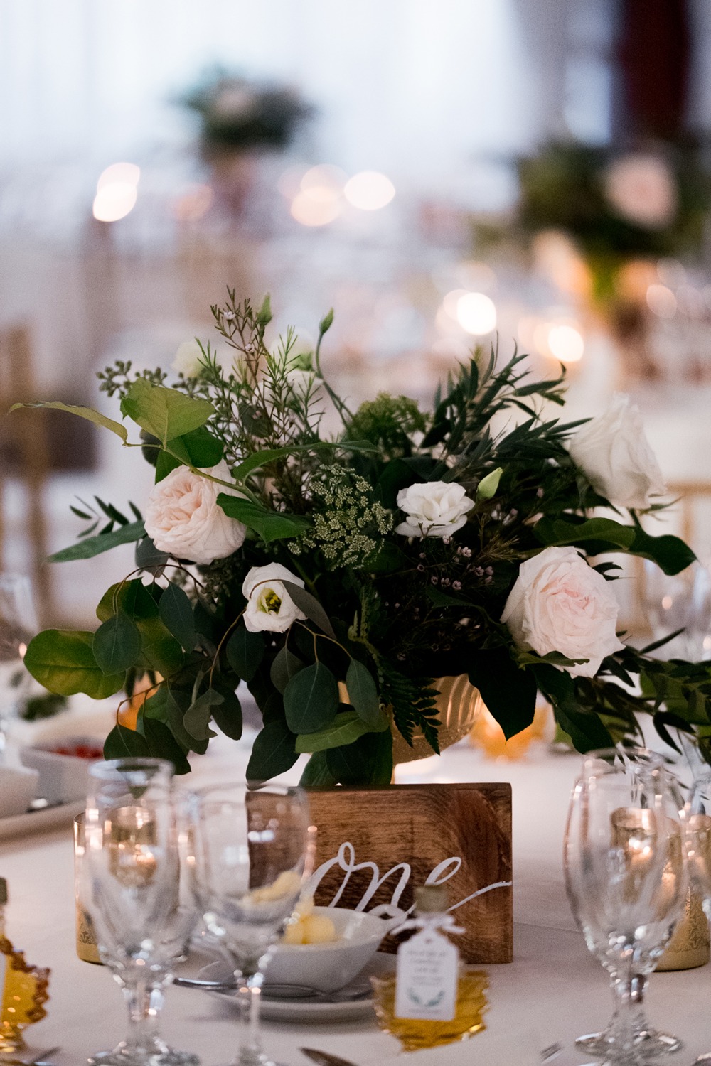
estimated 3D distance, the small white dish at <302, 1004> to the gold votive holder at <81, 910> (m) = 0.19
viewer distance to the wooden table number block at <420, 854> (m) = 1.36
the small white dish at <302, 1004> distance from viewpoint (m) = 1.24
